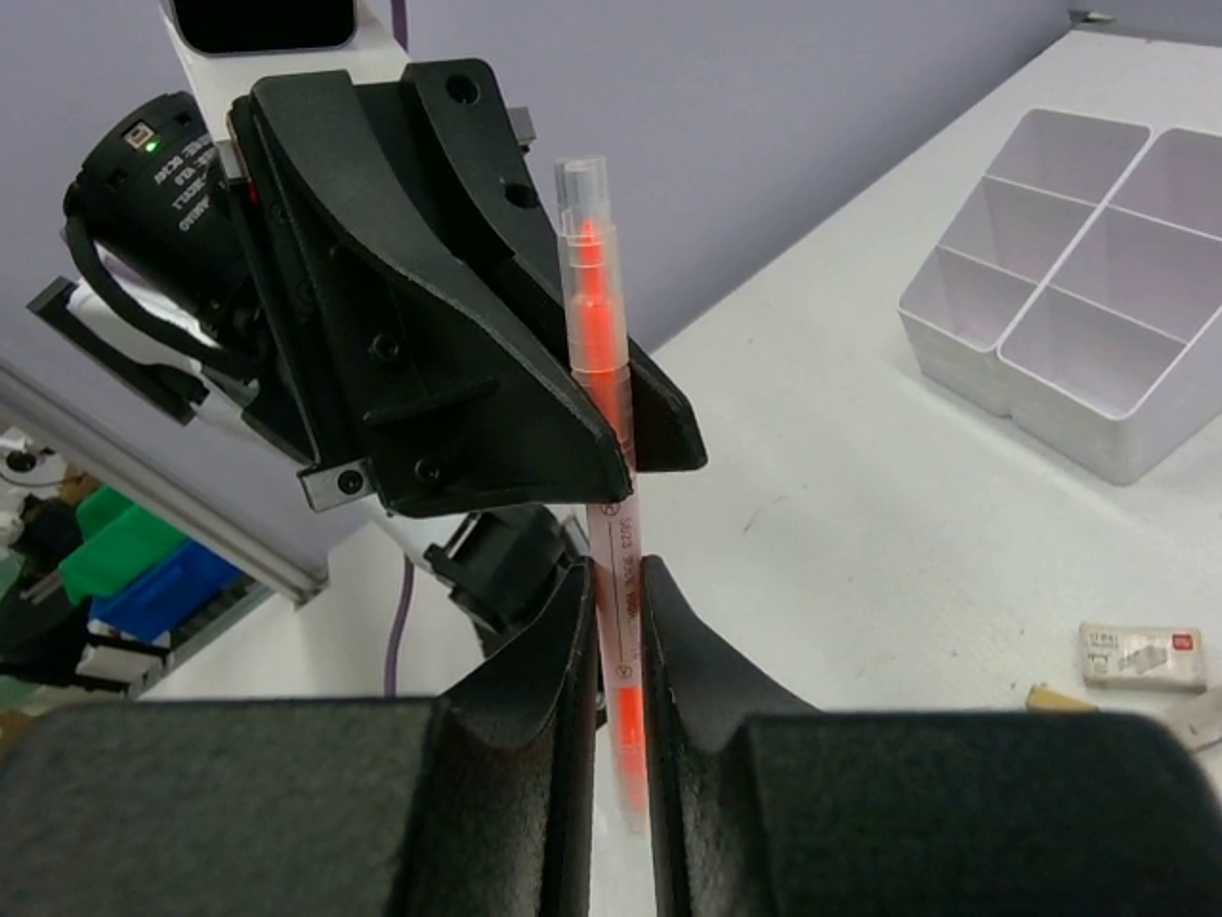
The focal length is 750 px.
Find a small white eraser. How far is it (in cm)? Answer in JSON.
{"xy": [1121, 658], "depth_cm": 39.1}
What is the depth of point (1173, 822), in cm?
3.1
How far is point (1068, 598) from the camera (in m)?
0.44
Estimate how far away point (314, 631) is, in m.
0.77
